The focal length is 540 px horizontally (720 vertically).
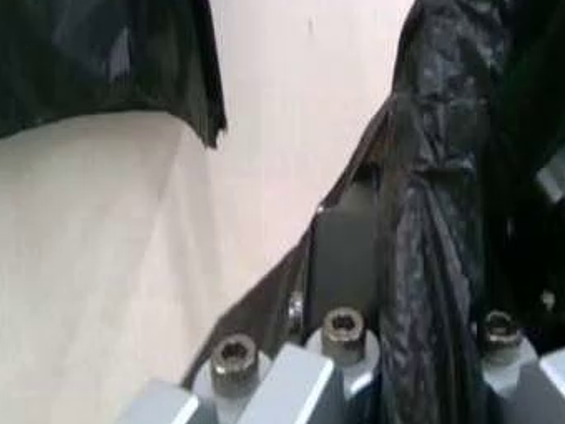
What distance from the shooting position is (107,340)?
48.2 cm

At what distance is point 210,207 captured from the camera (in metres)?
0.503

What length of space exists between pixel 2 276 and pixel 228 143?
19.6cm

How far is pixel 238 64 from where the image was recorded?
1.601ft

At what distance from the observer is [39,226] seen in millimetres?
442

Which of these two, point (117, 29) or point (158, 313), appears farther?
point (158, 313)

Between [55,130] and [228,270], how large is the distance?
0.576 feet

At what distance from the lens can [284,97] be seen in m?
0.515

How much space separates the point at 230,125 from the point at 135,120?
82 millimetres

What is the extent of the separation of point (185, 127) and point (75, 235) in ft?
0.364

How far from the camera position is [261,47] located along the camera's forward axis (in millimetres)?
496

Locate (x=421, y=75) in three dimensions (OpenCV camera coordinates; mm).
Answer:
(29, -21, 110)

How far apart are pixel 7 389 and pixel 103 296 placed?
88 mm

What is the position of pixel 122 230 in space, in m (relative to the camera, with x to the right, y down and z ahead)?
(-0.134, 0.012, 0.471)

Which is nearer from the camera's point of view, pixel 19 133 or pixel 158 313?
pixel 19 133

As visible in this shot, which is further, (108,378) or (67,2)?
(108,378)

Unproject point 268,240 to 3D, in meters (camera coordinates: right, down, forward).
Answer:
(-0.012, 0.021, 0.534)

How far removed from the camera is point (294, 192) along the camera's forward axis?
1.764ft

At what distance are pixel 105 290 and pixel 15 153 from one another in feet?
0.356

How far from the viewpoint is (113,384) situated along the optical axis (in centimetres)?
49.1

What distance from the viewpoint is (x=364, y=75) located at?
549 millimetres
